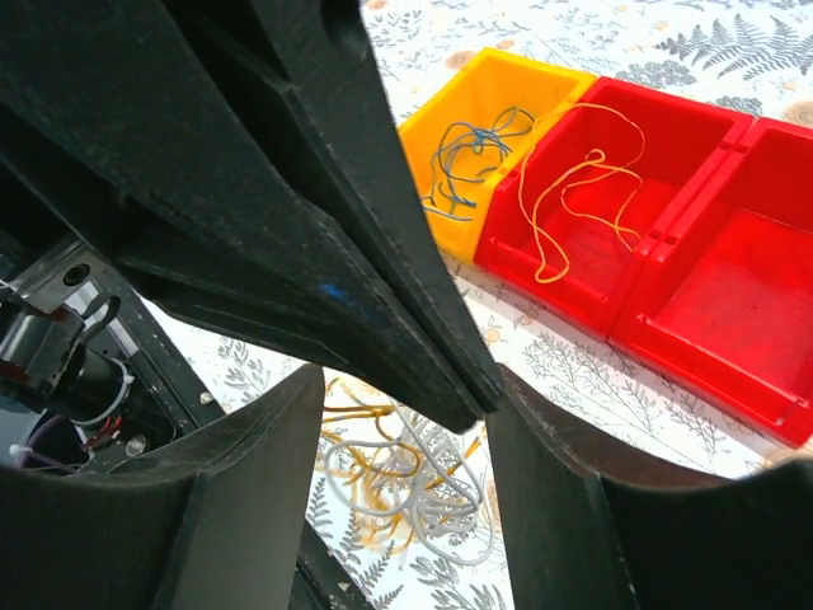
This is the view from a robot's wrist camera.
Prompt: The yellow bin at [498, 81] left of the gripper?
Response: no

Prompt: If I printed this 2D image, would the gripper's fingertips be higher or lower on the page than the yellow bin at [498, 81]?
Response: lower

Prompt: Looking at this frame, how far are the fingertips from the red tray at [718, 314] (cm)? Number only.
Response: 30.5

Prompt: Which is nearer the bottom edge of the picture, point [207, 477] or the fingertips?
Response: point [207, 477]

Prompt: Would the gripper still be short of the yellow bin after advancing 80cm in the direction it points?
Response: no

